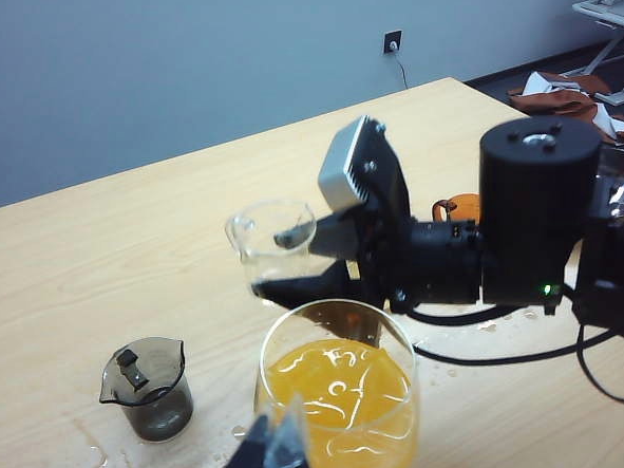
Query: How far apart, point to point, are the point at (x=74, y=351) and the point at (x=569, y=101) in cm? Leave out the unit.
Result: 253.0
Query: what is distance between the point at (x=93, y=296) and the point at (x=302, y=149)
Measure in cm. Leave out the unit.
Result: 35.8
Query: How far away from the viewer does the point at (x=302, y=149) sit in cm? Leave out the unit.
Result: 71.6
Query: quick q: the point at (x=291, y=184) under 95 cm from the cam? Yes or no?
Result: yes
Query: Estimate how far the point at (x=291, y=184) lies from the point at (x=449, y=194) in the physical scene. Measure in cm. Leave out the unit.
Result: 20.7
